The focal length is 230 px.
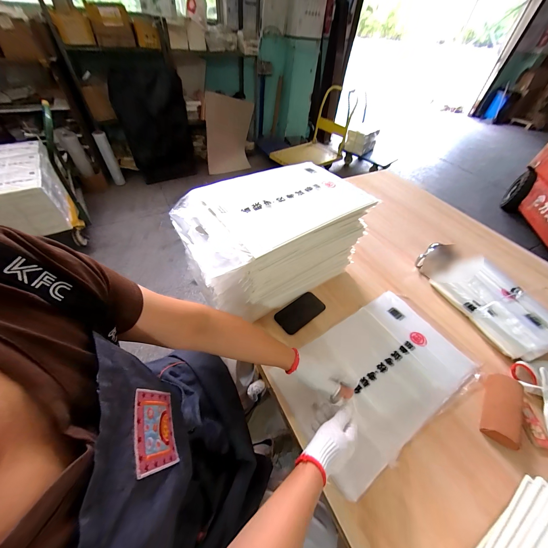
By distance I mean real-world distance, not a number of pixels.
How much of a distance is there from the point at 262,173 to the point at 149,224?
1857mm

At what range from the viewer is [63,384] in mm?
192

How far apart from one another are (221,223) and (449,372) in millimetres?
673

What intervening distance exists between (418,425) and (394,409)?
52 mm

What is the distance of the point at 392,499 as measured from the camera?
430 millimetres

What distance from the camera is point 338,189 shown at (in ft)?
2.041

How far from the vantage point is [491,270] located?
27.03 inches

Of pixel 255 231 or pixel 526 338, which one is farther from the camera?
pixel 526 338

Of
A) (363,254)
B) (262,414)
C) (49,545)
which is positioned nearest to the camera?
(49,545)

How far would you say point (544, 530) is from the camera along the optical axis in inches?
13.87

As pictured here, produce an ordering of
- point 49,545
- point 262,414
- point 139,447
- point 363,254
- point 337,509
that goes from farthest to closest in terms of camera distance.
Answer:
point 262,414
point 363,254
point 337,509
point 139,447
point 49,545

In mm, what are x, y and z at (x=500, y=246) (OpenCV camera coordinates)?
(917, -112, 937)

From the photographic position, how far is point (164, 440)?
276 mm

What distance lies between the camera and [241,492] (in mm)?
462

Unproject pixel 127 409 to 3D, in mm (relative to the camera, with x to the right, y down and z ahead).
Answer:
(-151, 140, 239)

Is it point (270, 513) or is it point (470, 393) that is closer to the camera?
point (270, 513)

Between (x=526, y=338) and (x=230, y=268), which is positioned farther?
(x=526, y=338)

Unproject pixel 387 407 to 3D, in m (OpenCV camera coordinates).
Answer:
(0.261, 0.305, 0.530)

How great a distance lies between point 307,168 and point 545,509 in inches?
33.46

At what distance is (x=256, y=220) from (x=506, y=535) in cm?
70.6

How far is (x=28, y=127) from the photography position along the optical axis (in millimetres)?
1768

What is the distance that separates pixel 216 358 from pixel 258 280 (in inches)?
10.56

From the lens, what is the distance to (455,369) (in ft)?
1.973
